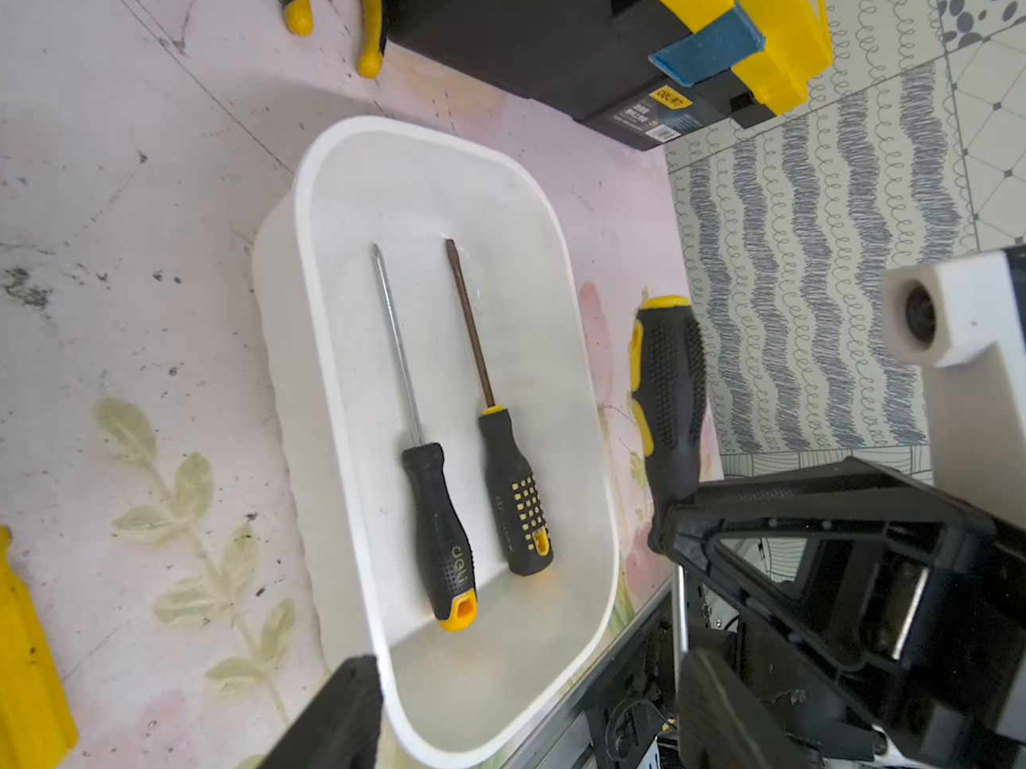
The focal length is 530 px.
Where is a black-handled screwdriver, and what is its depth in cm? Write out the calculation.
Position in the image: (511, 477)
Opposite edges: (447, 239), (534, 573)
Size in the image = √((534 − 447)² + (573 − 239)²) = 345 px
Actual size ≈ 19.2 cm
Depth = focal length × actual size ÷ size in the image = 530 × 19.2 ÷ 345 = 29.5 cm
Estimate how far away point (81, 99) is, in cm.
19.3
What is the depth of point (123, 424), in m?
0.191
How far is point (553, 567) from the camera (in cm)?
32.3
